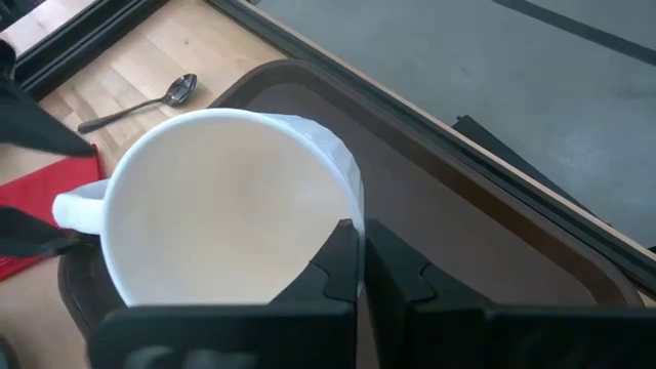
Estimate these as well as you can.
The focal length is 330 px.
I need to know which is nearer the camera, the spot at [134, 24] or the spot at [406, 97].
the spot at [134, 24]

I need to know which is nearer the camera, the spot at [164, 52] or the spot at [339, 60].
the spot at [339, 60]

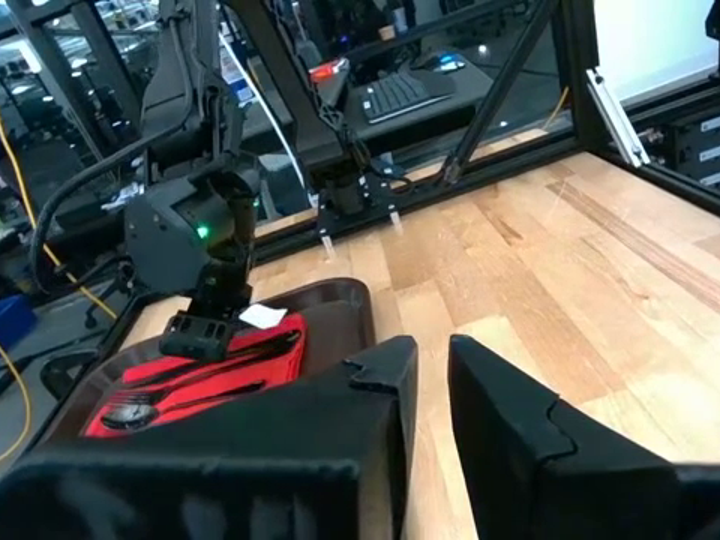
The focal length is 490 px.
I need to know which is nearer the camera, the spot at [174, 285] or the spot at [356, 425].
the spot at [356, 425]

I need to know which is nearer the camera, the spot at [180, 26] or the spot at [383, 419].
the spot at [383, 419]

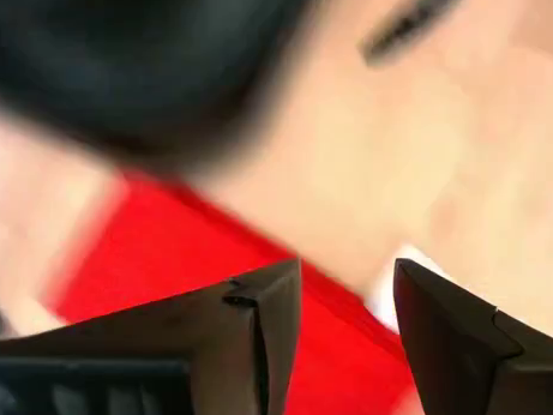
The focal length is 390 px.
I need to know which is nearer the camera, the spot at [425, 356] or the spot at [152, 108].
the spot at [425, 356]

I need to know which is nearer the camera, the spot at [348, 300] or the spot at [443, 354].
the spot at [443, 354]

